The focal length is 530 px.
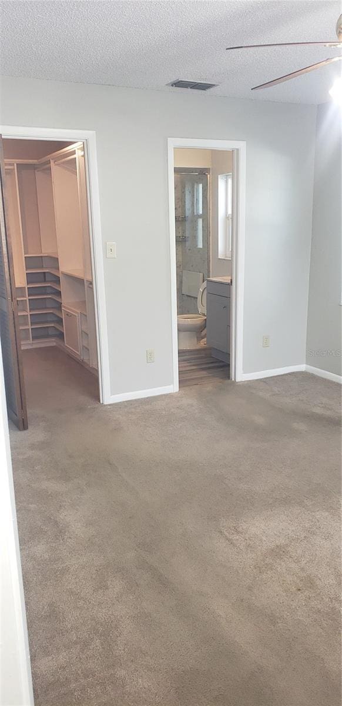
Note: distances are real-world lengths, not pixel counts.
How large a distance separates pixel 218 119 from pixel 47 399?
2754 millimetres

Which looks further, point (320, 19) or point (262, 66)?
point (262, 66)

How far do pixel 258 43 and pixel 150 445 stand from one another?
8.37ft

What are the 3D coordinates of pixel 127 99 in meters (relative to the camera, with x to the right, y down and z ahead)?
(-0.32, -1.90, 4.00)

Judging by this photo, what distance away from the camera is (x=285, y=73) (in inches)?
145

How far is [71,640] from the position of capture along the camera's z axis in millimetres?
1959

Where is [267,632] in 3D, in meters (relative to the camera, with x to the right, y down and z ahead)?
(0.36, 1.04, 1.98)

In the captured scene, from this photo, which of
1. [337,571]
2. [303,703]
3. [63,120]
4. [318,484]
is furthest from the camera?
[63,120]

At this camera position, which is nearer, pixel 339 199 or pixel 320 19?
pixel 320 19

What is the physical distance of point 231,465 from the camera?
3.30 meters

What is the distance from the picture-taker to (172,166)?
14.1ft

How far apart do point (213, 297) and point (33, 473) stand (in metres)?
3.09

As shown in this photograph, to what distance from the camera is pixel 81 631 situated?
78.7 inches

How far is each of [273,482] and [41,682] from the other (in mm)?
1691

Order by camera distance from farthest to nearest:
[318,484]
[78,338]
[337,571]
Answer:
[78,338], [318,484], [337,571]

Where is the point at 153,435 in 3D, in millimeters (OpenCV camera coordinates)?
(-127, 586, 3777)

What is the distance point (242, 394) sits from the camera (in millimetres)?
4609

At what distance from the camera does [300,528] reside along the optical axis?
8.58 feet

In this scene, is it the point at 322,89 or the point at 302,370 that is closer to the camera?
the point at 322,89

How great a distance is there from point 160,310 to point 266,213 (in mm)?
1347

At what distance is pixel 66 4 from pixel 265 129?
2607mm

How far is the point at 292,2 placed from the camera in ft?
8.00

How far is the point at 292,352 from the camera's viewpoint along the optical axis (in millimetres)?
5242
